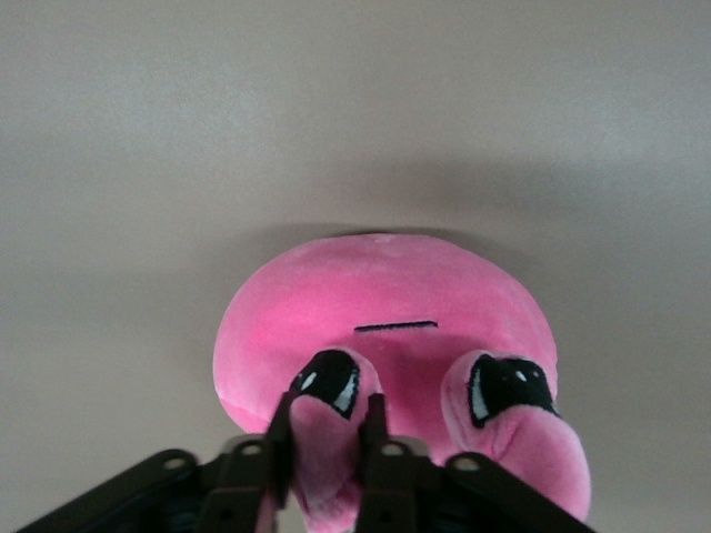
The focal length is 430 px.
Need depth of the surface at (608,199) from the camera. The surface at (608,199) lies at roughly 0.288 meters from the camera.
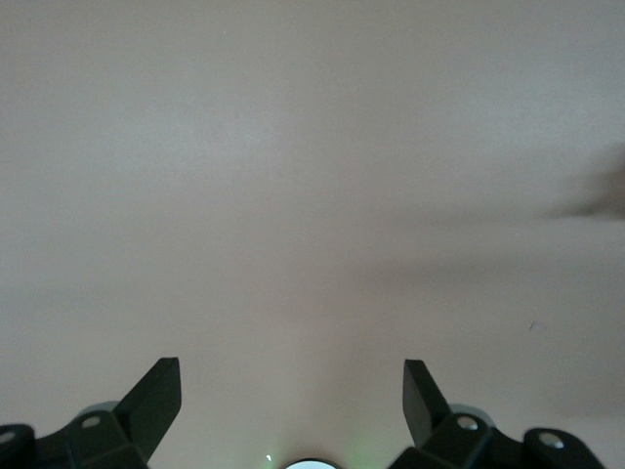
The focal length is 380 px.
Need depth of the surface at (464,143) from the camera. The surface at (464,143) lies at roughly 0.577 meters from the camera.
